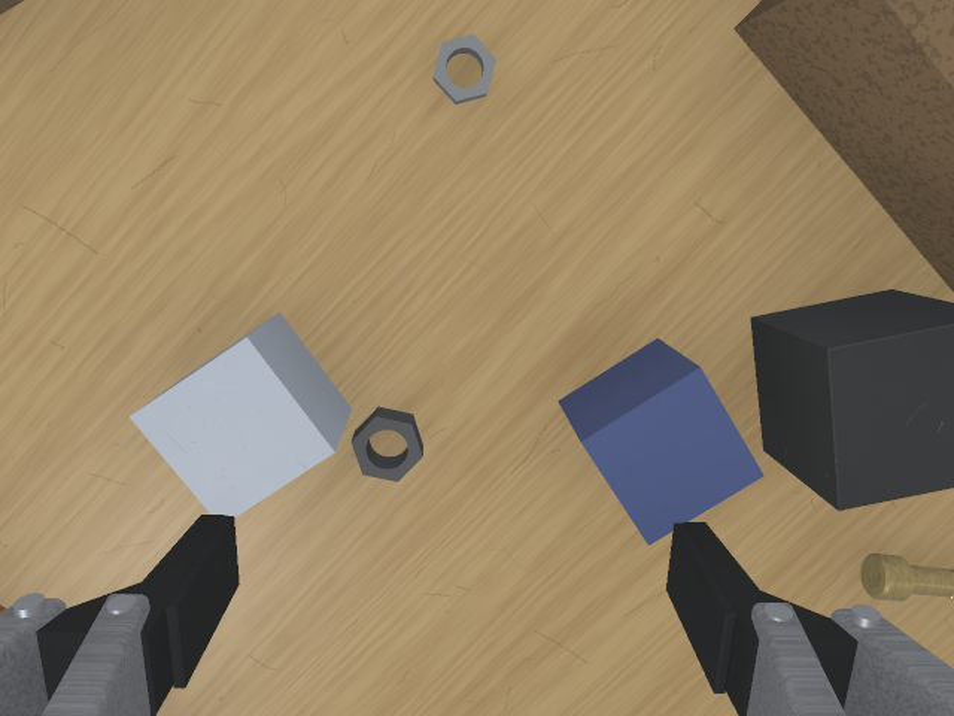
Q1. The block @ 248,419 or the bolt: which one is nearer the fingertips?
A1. the block

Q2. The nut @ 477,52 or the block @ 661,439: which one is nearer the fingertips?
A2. the block

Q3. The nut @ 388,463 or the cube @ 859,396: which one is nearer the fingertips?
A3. the nut

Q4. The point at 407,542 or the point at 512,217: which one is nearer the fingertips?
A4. the point at 407,542

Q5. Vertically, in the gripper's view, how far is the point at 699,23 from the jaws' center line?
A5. 114 mm up

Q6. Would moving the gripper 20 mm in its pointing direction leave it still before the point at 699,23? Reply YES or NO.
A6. YES

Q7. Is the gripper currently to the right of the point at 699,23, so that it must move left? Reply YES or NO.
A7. NO

